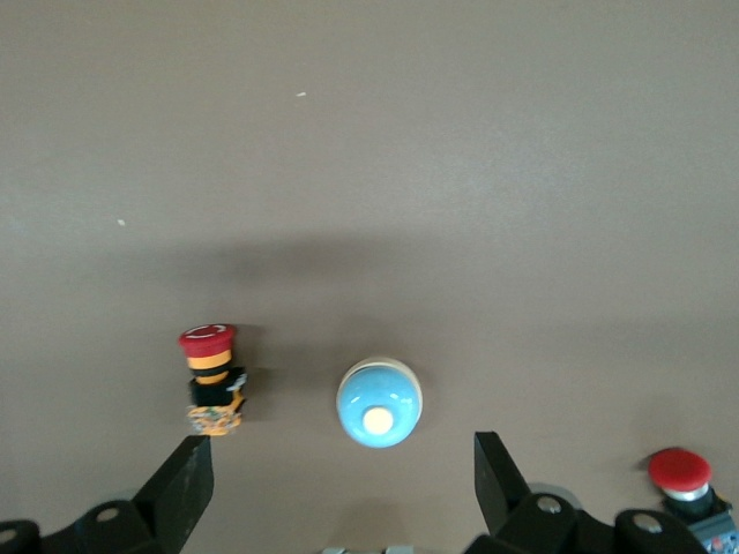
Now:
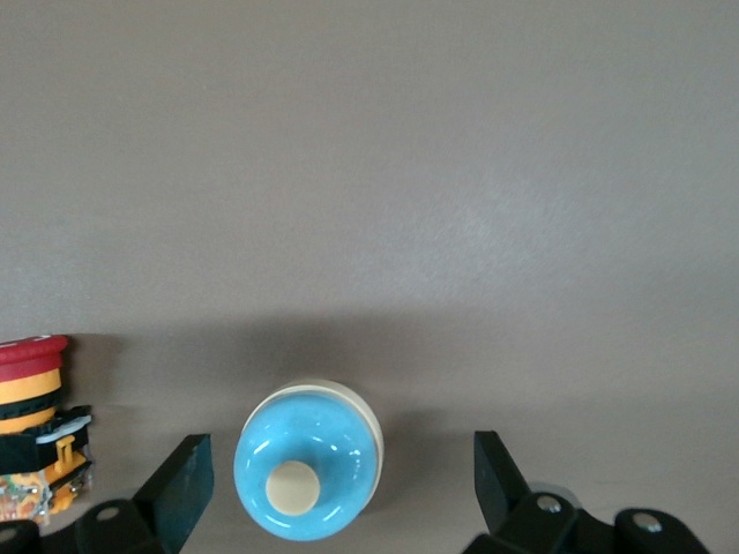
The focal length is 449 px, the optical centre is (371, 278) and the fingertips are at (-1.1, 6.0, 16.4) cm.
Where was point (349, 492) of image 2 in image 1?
[406, 422]
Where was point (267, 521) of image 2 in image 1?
[360, 436]
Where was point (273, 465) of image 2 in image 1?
[365, 408]
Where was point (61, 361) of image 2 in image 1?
[231, 343]
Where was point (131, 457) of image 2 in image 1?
[267, 397]
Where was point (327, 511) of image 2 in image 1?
[394, 432]
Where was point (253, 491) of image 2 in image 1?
[353, 420]
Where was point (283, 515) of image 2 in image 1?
[372, 434]
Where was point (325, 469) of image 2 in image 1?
[393, 411]
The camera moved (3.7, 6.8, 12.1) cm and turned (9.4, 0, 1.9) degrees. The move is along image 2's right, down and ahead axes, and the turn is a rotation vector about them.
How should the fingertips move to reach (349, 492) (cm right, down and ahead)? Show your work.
Match in image 1: (406, 422)
Lens distortion: small
Corrected for the turn = (406, 422) rotated by (-9.4, 0, -1.9) degrees = (415, 507)
Disparity in x = 415 - 349 = 66 px
Pixels from centre = 415 - 371 = 44 px
Depth = (focal length * move right - pixels from centre * move ahead) / disparity = (449 * 3.7 - 44 * 12.1) / 66 = (1661.3 - 532.4) / 66 = 1128.9 / 66 = 17.1 cm
Right of the camera = (x - centre x) * depth / focal length = (349 - 371) * 17.1 / 449 = -0.8 cm
Down from the camera = (y - centre y) * depth / focal length = (492 - 278) * 17.1 / 449 = 8.2 cm
From the fingertips = (right, down, depth) - fingertips = (-0.8, 8.2, 17.1) - (-1.1, 6.0, 16.4) = (0.3, 2.2, 0.7) cm
Would closing now pinch that exact spot? no
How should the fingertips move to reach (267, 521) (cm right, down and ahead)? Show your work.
Match in image 1: (360, 436)
Lens distortion: small
Corrected for the turn = (360, 436) rotated by (-9.4, 0, -1.9) degrees = (366, 525)
Disparity in x = 366 - 267 = 99 px
Pixels from centre = 366 - 371 = -5 px
Depth = (focal length * move right - pixels from centre * move ahead) / disparity = (449 * 3.7 - (-5) * 12.1) / 99 = (1661.3 - (-60.5)) / 99 = 1721.8 / 99 = 17.4 cm
Right of the camera = (x - centre x) * depth / focal length = (267 - 371) * 17.4 / 449 = -4.0 cm
Down from the camera = (y - centre y) * depth / focal length = (521 - 278) * 17.4 / 449 = 9.4 cm
From the fingertips = (right, down, depth) - fingertips = (-4.0, 9.4, 17.4) - (-1.1, 6.0, 16.4) = (-2.9, 3.4, 1.0) cm
Would closing now pinch that exact spot? no
